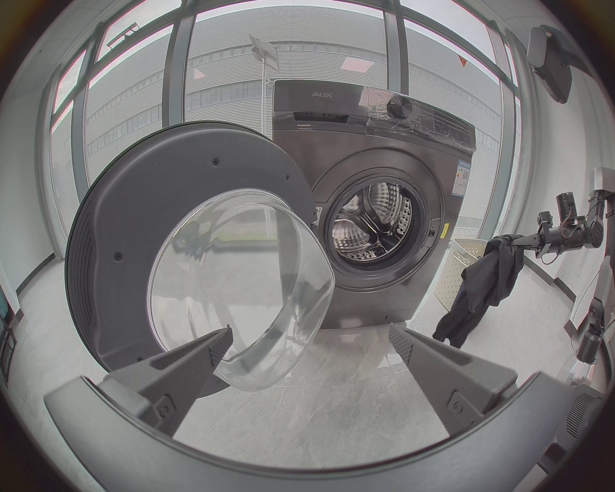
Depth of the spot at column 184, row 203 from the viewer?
0.135 meters
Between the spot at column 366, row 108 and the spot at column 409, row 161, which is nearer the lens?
the spot at column 366, row 108
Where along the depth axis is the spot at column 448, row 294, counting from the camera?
0.706 meters
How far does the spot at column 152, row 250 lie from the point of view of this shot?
0.118 meters
